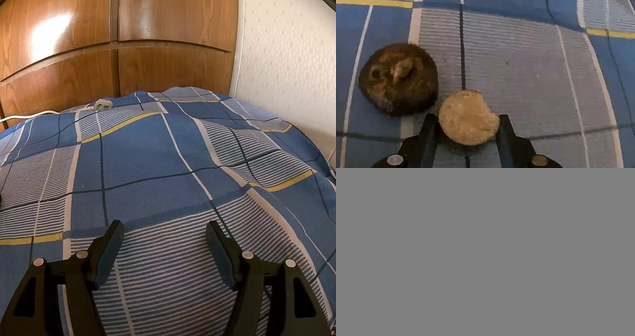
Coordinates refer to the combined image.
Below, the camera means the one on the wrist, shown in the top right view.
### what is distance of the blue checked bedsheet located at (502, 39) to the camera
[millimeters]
Looks like 165 millimetres.

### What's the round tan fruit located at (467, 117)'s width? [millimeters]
About 26 millimetres, judging by the image.

